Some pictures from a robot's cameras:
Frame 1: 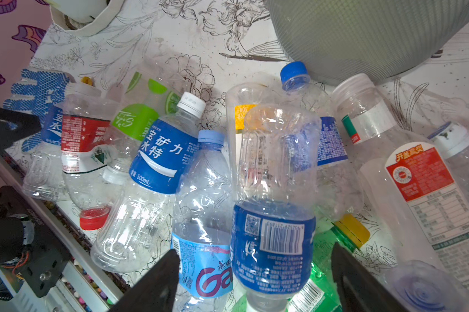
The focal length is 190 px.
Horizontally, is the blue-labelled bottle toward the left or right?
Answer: Left.
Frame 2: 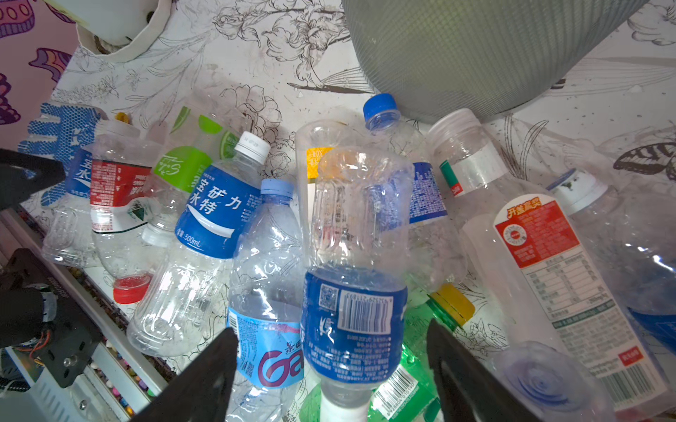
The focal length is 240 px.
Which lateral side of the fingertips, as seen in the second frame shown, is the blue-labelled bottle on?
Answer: Left.
